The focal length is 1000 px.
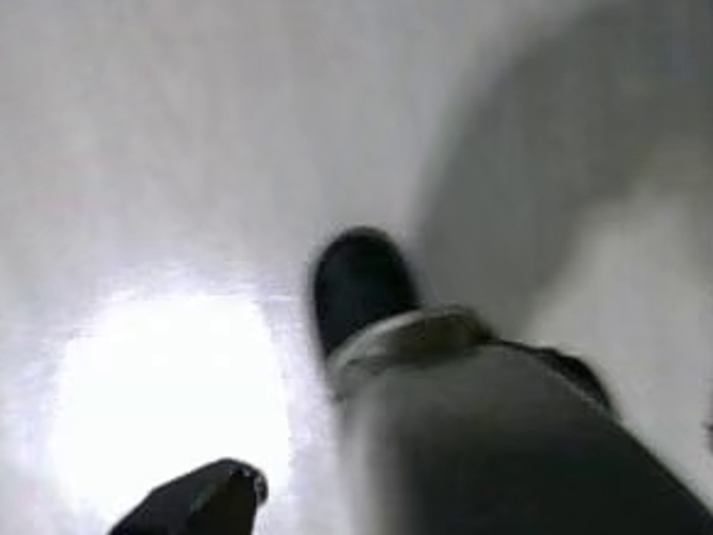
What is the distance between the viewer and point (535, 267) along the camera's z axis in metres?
0.590

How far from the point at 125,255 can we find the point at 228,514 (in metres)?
0.493

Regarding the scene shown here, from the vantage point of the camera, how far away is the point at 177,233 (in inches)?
22.82

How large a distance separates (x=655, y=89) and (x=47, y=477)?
423 mm

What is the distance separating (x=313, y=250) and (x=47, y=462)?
0.200 m

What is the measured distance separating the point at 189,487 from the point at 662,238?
1.736 feet

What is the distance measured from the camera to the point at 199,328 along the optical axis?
1.927 feet

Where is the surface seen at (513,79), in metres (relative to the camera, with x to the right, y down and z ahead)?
(0.091, -0.107, 0.572)

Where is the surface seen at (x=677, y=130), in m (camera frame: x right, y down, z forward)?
(0.189, -0.081, 0.577)

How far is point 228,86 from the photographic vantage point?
22.38 inches

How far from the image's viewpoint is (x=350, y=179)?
578 mm

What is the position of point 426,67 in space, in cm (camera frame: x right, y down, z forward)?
(4.0, -11.2, 57.0)

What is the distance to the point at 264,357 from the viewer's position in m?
0.590

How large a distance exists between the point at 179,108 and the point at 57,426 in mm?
197

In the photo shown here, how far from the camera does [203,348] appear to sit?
589mm

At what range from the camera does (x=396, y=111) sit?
57.3 centimetres

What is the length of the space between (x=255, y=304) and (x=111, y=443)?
0.119 m

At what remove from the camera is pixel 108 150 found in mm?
572
